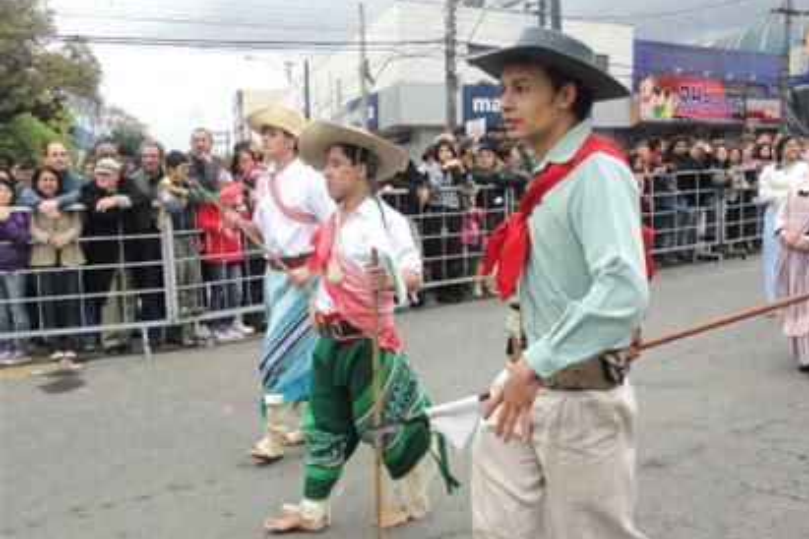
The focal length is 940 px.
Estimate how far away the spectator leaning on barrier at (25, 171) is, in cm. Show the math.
Edge pixels: (23, 156), (23, 186)
Real size: about 29.7 cm
Size in the image = 186 - 156 = 30 px
Distance = focal length * real size / size in the image = 940 * 29.7 / 30 = 930.6 cm
